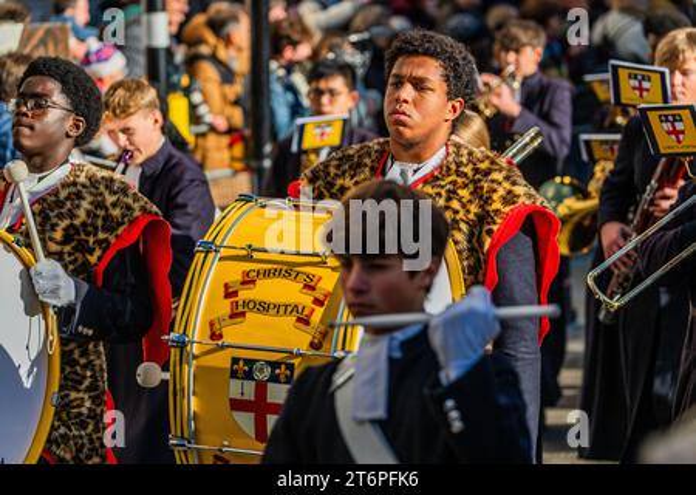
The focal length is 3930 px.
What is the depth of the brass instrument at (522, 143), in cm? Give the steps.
Edge pixels: (507, 160), (540, 129)
Physical size ≈ 16.6 cm
Size in the image = √((540 − 507)² + (160 − 129)²) = 45 px
Distance = focal length × physical size ÷ size in the image = 3930 × 16.6 ÷ 45 = 1449.7 cm
